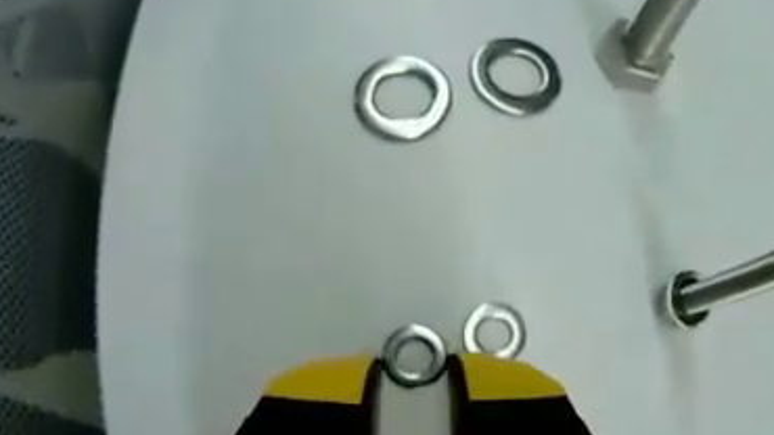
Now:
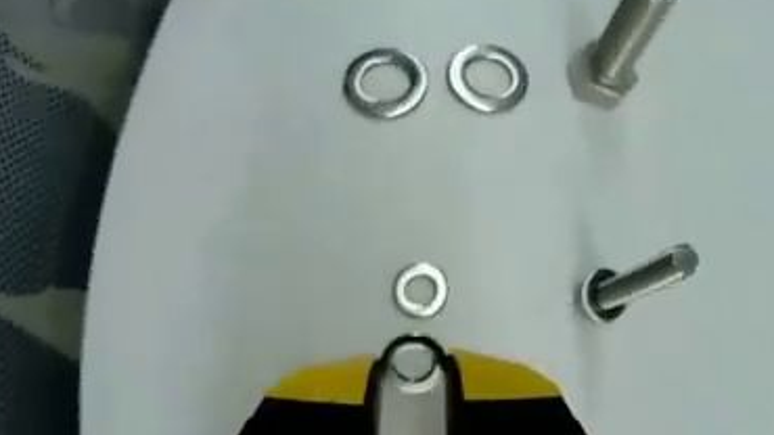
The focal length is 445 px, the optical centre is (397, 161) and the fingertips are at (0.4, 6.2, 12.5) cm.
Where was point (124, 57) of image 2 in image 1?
[94, 98]
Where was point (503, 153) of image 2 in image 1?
[547, 156]
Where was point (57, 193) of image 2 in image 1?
[46, 259]
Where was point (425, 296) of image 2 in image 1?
[501, 338]
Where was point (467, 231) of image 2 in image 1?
[524, 246]
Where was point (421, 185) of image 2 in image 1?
[468, 208]
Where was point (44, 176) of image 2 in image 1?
[29, 244]
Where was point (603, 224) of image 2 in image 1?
[672, 221]
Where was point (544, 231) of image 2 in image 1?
[612, 238]
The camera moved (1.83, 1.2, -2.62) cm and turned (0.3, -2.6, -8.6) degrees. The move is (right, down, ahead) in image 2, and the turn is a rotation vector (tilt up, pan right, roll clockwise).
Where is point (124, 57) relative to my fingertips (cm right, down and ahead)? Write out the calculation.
In image 1: (94, 98)
Lens distortion: too large to triangulate
Estimated depth: about 21.5 cm
Right of the camera: about -15.6 cm
Down from the camera: about -5.9 cm
From the fingertips = (right, down, depth) - fingertips = (-15.6, -5.9, 21.5) - (0.4, 6.2, 12.5) = (-16.0, -12.1, 9.0) cm
Between the fingers? no
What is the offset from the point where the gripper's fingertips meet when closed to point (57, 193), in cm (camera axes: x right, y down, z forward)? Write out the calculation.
In image 1: (46, 259)
Lens distortion: too large to triangulate
Estimated depth: about 17.0 cm
Right of the camera: about -16.6 cm
Down from the camera: about 1.6 cm
From the fingertips = (right, down, depth) - fingertips = (-16.6, 1.6, 17.0) - (0.4, 6.2, 12.5) = (-17.0, -4.6, 4.5) cm
Between the fingers? no
